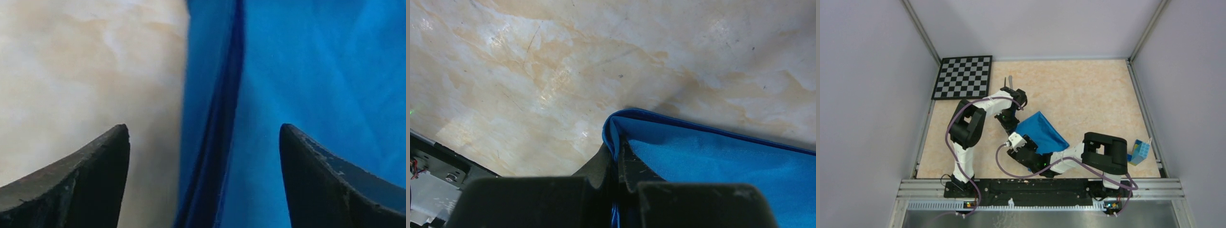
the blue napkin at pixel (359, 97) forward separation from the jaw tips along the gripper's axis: 4.3 cm
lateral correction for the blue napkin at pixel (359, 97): right
